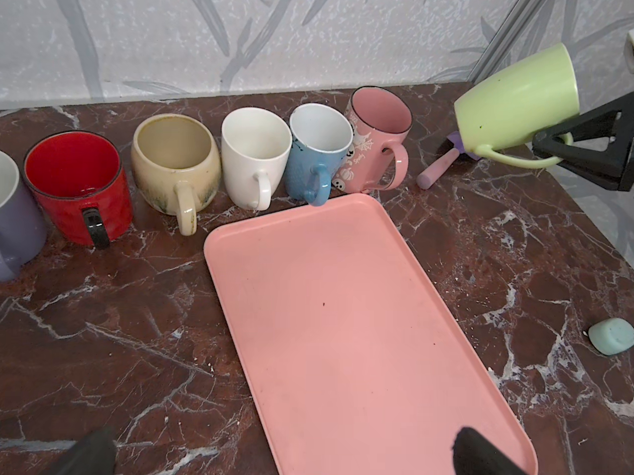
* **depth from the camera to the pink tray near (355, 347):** 0.392 m.
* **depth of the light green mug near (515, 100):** 0.371 m.
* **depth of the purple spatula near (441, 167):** 0.582 m.
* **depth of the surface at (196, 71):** 0.558 m.
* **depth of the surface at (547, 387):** 0.443 m.
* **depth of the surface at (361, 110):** 0.473 m.
